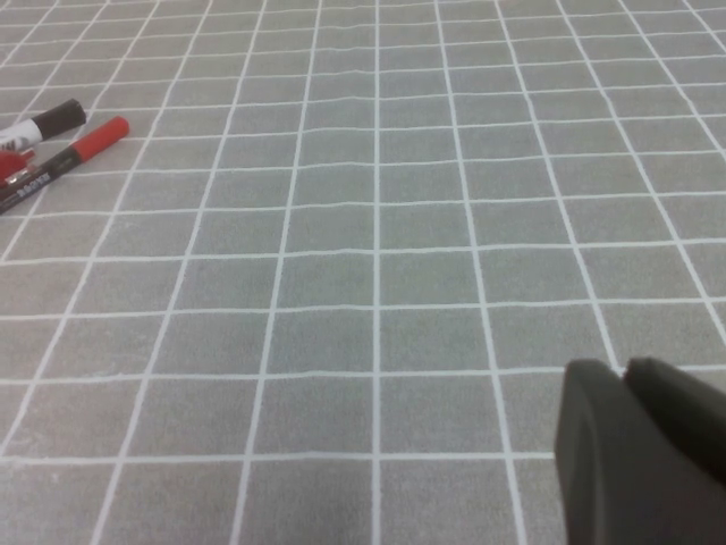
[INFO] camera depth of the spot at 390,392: 277 mm
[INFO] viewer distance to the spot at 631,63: 471 mm
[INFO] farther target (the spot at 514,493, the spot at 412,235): the spot at 412,235
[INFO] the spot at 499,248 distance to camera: 339 mm
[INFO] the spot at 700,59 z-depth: 468 mm
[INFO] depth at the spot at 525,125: 421 mm
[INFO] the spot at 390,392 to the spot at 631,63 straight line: 324 mm
